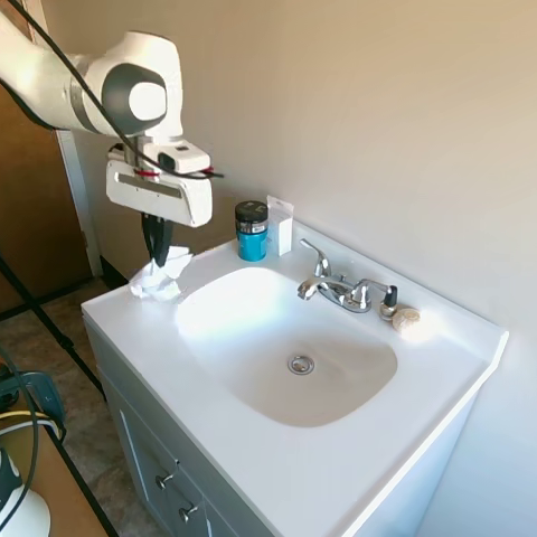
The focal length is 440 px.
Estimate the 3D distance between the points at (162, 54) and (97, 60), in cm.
9.3
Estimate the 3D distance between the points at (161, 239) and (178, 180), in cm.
12.3
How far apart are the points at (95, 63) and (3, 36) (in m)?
0.094
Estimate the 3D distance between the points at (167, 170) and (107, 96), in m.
0.133
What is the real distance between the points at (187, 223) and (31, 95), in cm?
24.8
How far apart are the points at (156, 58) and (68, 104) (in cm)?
12.9
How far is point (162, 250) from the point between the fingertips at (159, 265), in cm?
3.8
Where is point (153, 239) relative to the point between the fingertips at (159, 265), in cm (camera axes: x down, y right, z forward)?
-4.2, -0.1, -2.9
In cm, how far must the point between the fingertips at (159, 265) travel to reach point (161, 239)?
5.8
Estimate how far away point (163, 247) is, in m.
0.726
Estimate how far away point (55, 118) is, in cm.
56.0
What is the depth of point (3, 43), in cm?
49.4
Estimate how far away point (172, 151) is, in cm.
63.6
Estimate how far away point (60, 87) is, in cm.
53.3
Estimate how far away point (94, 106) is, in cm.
52.4
